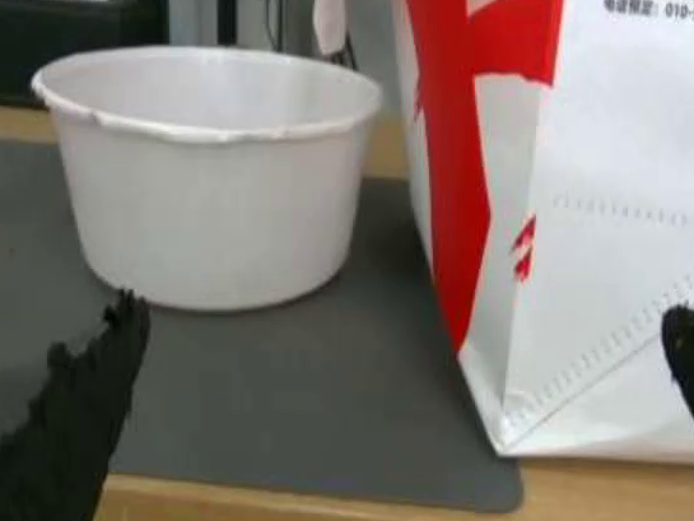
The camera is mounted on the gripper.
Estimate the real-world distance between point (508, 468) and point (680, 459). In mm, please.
roughly 86 mm
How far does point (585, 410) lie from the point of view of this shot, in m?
It's roughly 0.291 m from the lens.
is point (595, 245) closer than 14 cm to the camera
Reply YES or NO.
NO
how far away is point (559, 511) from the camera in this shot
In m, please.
Depth: 0.276 m.
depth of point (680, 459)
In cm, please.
29.6 cm or so.
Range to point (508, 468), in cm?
Somewhere near 29.3 cm.
